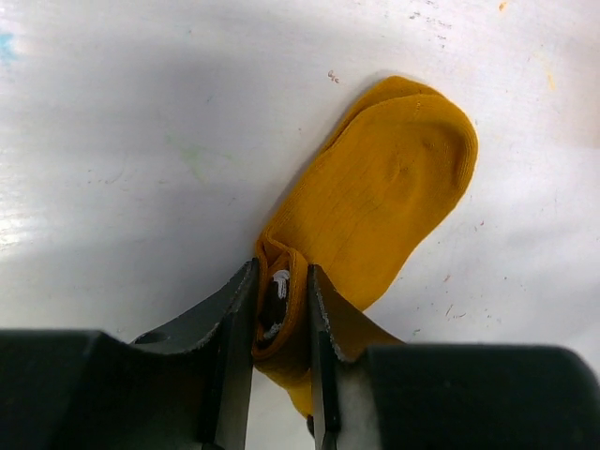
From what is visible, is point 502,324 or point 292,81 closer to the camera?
point 292,81

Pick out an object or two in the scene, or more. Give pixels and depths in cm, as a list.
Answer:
- mustard yellow knitted ankle sock (384, 187): 16.5 cm
- white table (141, 141): 11.6 cm

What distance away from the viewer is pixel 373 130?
0.154 m

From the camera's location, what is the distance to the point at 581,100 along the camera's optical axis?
0.248m

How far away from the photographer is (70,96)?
103mm

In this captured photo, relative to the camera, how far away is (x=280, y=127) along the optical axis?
0.139 m

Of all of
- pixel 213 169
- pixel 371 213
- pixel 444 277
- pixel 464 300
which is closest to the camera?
pixel 213 169

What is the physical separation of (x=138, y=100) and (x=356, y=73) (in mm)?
85

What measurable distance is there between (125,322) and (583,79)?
0.304m

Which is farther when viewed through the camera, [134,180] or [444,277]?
[444,277]

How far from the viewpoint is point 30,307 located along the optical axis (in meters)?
0.114

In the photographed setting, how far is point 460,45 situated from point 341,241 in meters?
0.111

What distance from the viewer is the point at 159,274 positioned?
133mm

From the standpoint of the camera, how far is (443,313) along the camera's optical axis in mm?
242

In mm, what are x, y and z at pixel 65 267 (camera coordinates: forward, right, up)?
(116, -75, -13)

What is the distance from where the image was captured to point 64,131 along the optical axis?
10.5 cm

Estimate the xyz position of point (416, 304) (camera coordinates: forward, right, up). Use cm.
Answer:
(22.2, 7.2, -4.7)

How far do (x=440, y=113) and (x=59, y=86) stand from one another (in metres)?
0.143
